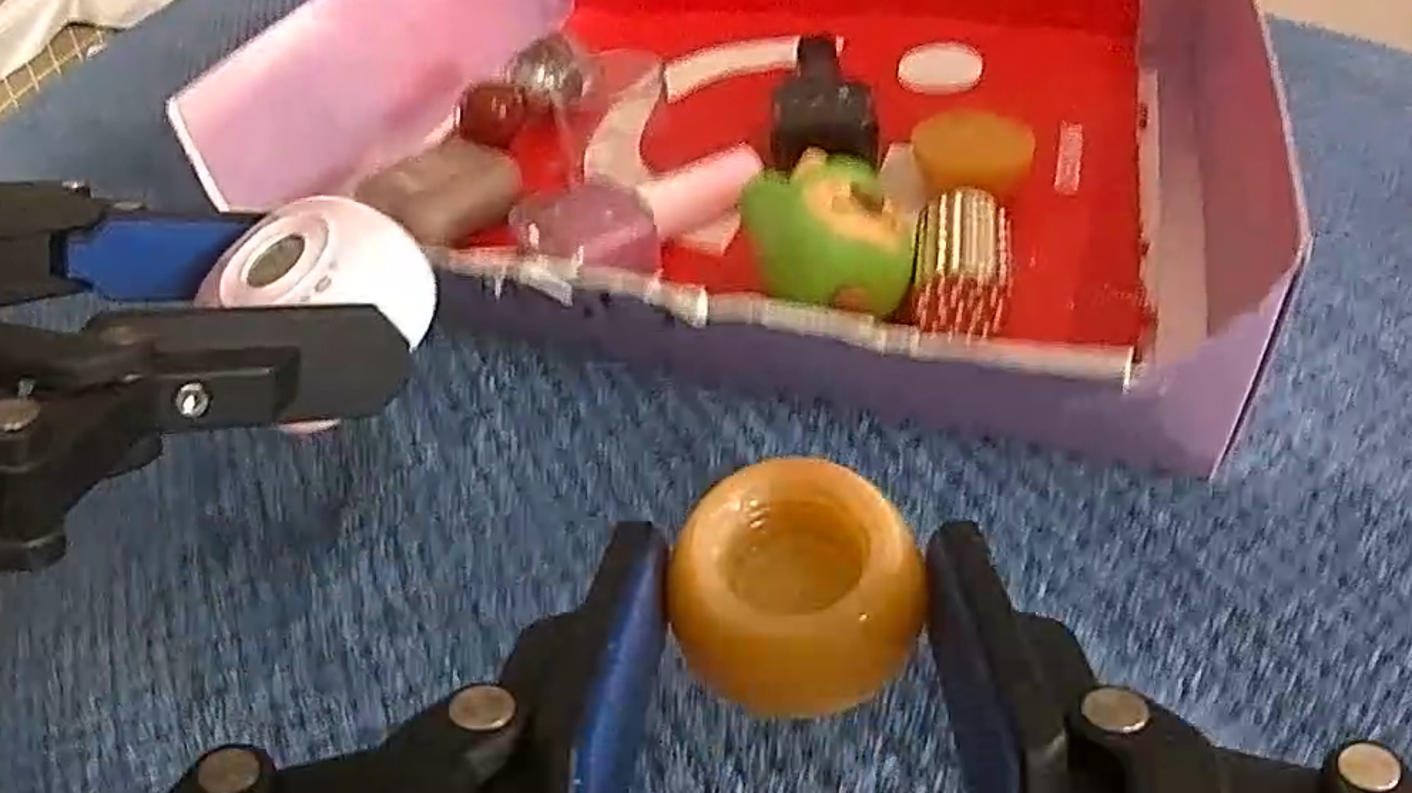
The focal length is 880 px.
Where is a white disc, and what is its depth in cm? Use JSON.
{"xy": [941, 70], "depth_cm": 32.4}
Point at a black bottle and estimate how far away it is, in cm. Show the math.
Location: (821, 113)
Edges: (771, 103), (874, 103)
Apparent span = 874 - 771 = 103 px
Actual span ≈ 3.4 cm
Distance from the camera = focal length · actual span / apparent span = 880 · 3.4 / 103 = 29.0 cm
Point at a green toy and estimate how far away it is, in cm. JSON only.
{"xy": [825, 225], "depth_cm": 20.8}
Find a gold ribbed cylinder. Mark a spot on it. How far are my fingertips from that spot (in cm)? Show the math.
Where the fingertips would meet: at (800, 564), depth ≈ 12.9 cm
Gold ribbed cylinder: at (963, 255), depth ≈ 21.0 cm
Ahead = object depth - fingertip depth = 21.0 - 12.9 = 8.1 cm
Right of the fingertips ≈ 4.1 cm
Down from the fingertips ≈ -5.3 cm
Distance = √(ahead² + right² + down²) = √(8.1² + 4.1² + (-5.3)²) = 10.5 cm
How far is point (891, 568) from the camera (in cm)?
11.0
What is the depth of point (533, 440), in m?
0.21
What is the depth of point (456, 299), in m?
0.22
